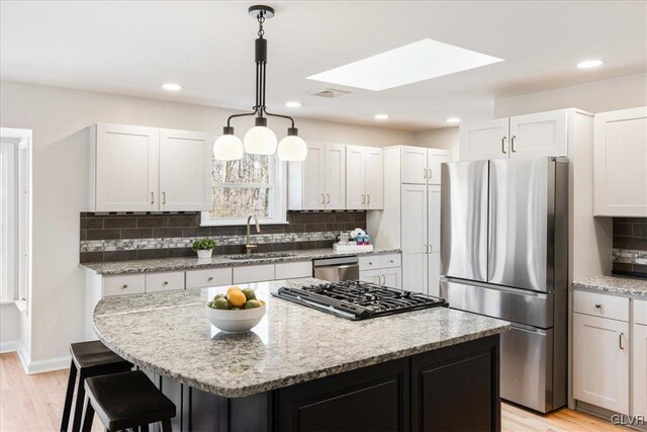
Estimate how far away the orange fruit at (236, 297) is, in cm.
206.8
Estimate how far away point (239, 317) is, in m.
2.06
